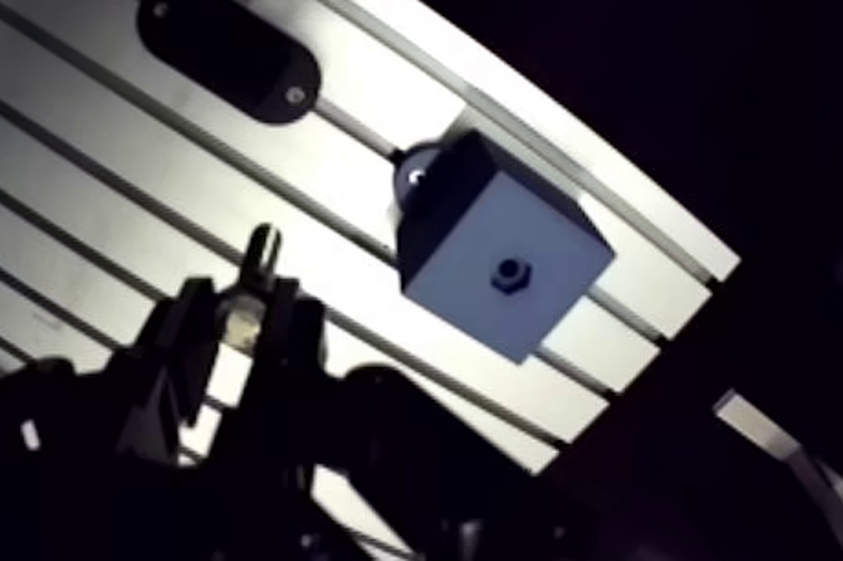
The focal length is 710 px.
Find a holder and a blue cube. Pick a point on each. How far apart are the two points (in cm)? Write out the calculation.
Holder: pixel (229, 44), depth ≈ 33.6 cm
Blue cube: pixel (503, 248), depth ≈ 31.5 cm
Offset across the image ≈ 16.4 cm
Depth offset = 33.6 - 31.5 = 2.1 cm
Distance = √(offset across the image² + depth offset²) = √(16.4² + 2.1²) = 16.5 cm
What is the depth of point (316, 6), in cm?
33.8
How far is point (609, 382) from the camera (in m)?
0.43
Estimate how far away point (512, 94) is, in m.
0.36
